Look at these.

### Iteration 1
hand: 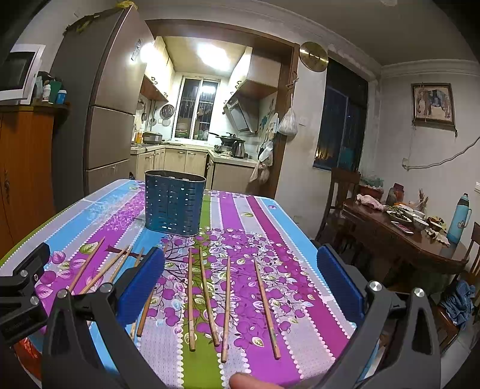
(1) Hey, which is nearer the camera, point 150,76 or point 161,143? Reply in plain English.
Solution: Point 150,76 is in front.
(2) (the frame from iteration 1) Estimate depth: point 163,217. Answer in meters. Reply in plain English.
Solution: Estimated at 0.41 meters.
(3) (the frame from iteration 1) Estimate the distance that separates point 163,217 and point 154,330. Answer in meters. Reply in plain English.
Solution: About 0.28 meters.

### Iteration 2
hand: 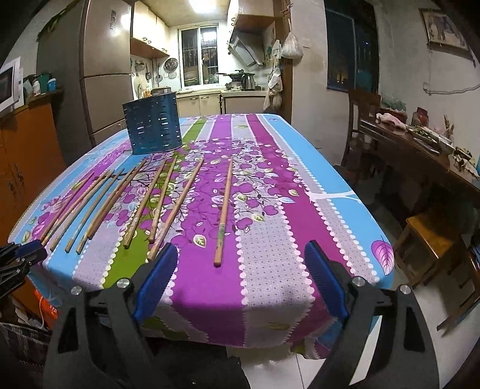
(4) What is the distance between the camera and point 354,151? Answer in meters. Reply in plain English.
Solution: Point 354,151 sits about 1.58 meters away.
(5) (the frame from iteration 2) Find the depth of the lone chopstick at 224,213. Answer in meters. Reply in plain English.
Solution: Depth: 0.22 meters.
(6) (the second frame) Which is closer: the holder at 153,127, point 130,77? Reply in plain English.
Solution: The holder at 153,127, I think.

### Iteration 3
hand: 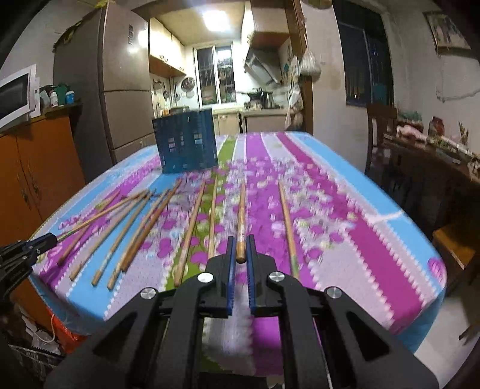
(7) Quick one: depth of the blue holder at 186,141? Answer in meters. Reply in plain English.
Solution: The camera is 0.38 meters from the blue holder at 186,141.
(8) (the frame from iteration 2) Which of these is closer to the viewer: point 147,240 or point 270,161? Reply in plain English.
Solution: Point 147,240 is the nearer one.
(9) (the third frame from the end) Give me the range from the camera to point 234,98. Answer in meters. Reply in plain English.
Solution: Estimated at 2.31 meters.
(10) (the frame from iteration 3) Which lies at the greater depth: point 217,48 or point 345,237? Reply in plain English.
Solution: That would be point 217,48.
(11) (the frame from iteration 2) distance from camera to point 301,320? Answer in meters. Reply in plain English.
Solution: 0.15 meters.
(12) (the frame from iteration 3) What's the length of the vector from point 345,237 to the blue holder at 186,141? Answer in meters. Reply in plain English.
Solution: Looks like 0.35 meters.
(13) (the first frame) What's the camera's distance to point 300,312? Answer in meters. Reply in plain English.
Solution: Around 0.25 meters.
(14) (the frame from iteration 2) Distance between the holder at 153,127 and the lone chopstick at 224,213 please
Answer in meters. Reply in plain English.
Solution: Around 0.31 meters, point to point.
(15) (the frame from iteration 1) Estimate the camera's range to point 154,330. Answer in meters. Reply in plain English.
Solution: Point 154,330 sits about 0.18 meters away.
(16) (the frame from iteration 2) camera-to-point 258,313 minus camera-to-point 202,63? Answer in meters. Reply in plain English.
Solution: Roughly -2.70 meters.
